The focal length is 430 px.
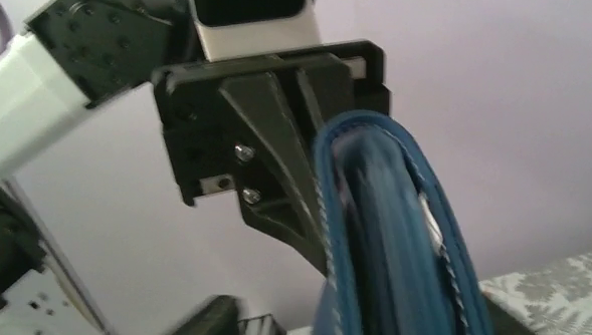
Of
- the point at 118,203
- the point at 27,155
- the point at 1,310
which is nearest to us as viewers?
the point at 27,155

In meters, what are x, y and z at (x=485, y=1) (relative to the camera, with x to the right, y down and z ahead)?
(0.250, -0.219, 0.538)

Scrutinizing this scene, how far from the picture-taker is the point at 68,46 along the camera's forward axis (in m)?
0.254

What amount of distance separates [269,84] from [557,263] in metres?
0.653

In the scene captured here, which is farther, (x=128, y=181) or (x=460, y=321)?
(x=128, y=181)

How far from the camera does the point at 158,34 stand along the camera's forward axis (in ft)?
0.781

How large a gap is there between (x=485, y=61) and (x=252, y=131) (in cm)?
52.0

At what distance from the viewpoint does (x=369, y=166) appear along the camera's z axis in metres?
0.082

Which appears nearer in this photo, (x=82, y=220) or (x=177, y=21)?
(x=177, y=21)

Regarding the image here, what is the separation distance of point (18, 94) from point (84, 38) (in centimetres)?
6.1

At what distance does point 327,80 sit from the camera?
16.1cm

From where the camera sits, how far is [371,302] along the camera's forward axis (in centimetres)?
7.1

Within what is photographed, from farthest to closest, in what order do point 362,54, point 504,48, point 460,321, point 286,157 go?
1. point 504,48
2. point 362,54
3. point 286,157
4. point 460,321

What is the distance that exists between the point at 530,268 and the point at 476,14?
398 millimetres

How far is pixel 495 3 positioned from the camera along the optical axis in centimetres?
53.8

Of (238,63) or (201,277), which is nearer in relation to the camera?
(238,63)

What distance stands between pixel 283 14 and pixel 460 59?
47.0cm

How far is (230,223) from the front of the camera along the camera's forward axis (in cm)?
70.6

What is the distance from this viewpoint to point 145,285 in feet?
2.515

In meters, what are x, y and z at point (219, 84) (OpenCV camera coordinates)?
(-0.028, -0.031, 0.166)

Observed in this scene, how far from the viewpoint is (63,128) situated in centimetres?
28.6

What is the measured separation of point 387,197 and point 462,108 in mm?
571

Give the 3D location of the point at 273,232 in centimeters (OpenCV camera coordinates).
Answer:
(-0.8, 2.5, 16.9)
